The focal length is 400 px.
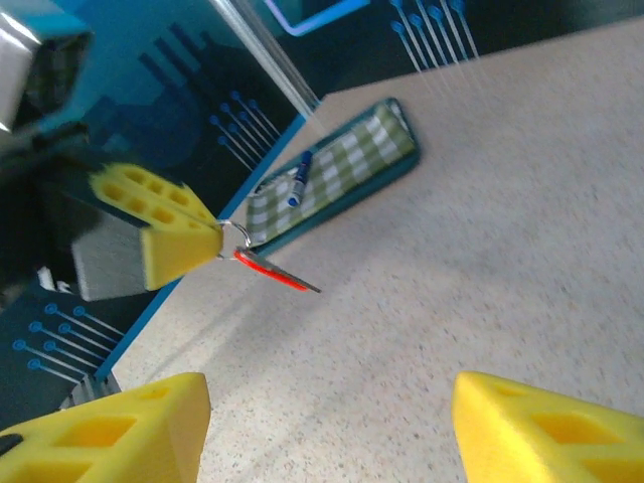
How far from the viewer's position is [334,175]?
614 millimetres

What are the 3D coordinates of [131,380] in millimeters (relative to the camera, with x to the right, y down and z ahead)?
(-304, 214, 619)

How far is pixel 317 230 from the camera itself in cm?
56.6

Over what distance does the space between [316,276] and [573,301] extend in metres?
0.285

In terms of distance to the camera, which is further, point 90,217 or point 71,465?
point 90,217

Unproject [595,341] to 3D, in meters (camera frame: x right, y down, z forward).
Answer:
(0.189, 0.067, 0.271)

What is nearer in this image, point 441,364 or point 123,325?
point 441,364

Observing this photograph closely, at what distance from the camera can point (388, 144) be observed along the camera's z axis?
0.565m

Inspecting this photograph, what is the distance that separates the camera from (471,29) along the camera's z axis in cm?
56.4

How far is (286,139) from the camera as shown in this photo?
35.77 inches

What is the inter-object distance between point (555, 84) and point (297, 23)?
50.4 centimetres

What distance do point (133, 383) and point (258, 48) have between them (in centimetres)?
69.2

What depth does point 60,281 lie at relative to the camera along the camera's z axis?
0.627 ft

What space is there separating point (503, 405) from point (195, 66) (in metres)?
0.853

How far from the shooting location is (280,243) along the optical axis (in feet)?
1.943

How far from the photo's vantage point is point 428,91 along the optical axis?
623 mm

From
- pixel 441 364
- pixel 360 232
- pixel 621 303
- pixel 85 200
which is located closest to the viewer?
pixel 85 200
